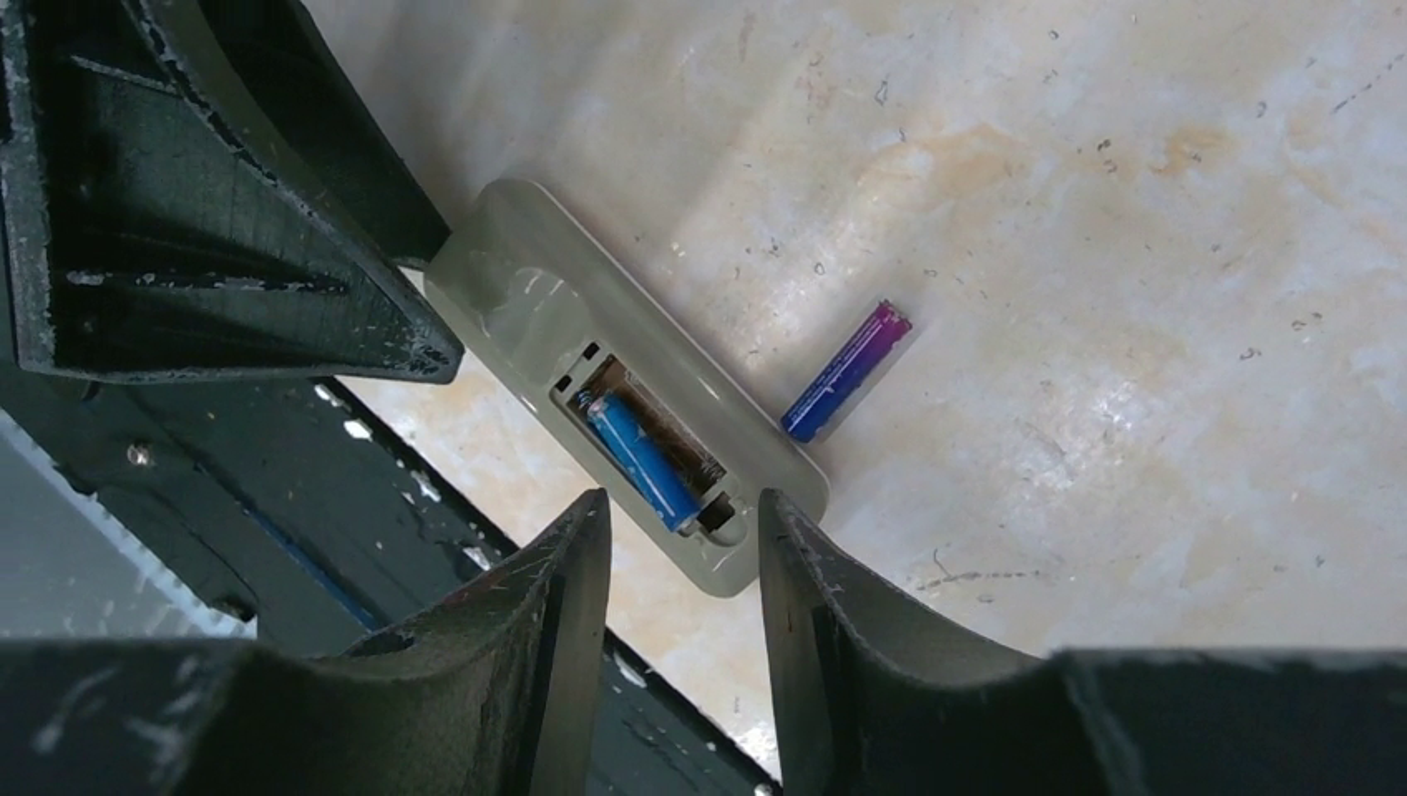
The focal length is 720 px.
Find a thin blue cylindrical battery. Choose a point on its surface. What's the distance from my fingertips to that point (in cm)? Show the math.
Where the fingertips would meet: pixel (684, 502), depth ≈ 14.9 cm
Thin blue cylindrical battery: pixel (613, 422), depth ≈ 19.8 cm
Ahead = object depth - fingertip depth = 19.8 - 14.9 = 4.9 cm
Right of the fingertips ≈ -2.1 cm
Down from the fingertips ≈ -1.5 cm
Total distance = sqrt(ahead^2 + right^2 + down^2) = sqrt(4.9^2 + (-2.1)^2 + (-1.5)^2) = 5.5 cm
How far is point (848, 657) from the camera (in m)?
0.07
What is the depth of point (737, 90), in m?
0.19
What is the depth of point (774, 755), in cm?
23.1
